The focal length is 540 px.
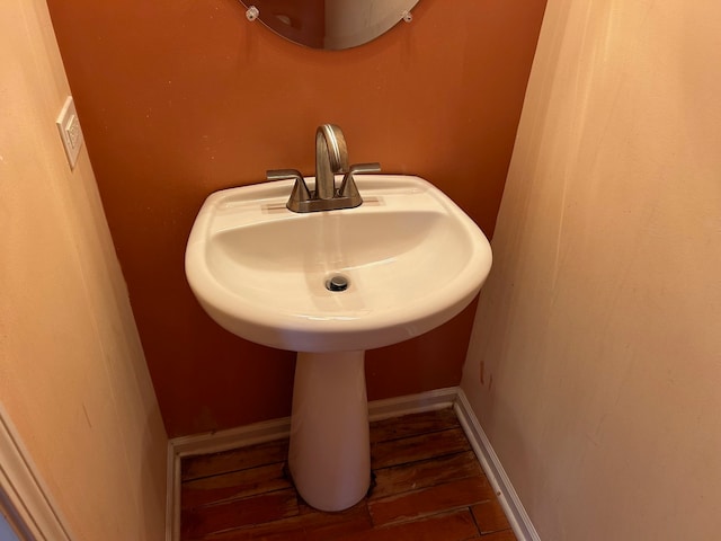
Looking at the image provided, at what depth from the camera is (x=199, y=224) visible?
1022mm

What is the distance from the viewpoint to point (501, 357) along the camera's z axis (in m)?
1.38

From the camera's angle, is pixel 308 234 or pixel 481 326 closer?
pixel 308 234

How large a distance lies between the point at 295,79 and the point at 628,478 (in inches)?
37.2

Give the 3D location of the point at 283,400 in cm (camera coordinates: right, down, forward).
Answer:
(-22, 37, 152)

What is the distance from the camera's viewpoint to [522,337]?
127cm

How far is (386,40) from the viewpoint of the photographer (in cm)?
103

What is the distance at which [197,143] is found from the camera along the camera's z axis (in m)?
1.05

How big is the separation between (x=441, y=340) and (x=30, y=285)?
110 cm

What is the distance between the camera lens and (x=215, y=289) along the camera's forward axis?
2.81 ft

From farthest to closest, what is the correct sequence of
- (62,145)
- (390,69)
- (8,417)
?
(390,69), (62,145), (8,417)

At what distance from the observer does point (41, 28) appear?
2.72 feet

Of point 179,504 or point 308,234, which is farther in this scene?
point 179,504

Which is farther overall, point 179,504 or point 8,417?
point 179,504

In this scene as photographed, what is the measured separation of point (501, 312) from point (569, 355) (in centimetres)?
29

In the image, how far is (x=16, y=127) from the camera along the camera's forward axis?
682 mm

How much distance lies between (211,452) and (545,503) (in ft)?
2.99

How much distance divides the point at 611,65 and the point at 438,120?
35cm

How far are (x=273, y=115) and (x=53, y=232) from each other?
0.47 meters

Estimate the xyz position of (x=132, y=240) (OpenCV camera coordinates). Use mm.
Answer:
(-483, -63, 1135)

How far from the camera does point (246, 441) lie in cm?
156

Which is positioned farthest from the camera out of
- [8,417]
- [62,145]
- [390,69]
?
[390,69]

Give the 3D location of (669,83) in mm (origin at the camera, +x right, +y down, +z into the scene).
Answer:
(450, -271, 780)
